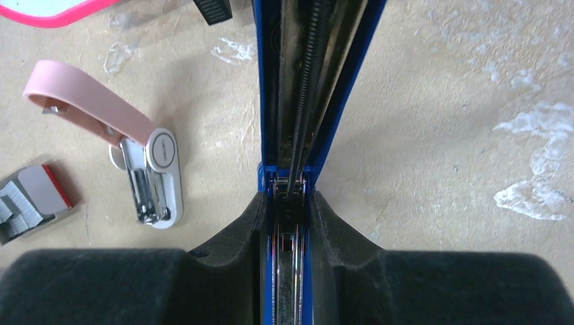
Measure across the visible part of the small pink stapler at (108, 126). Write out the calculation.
Physical size ≈ 10.4 cm
Edges: (48, 60), (182, 207)
Size in pixels = √((182 − 48)² + (207 − 60)²) = 199 px
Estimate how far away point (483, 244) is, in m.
0.157
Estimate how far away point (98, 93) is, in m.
0.128
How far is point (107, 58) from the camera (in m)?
0.180
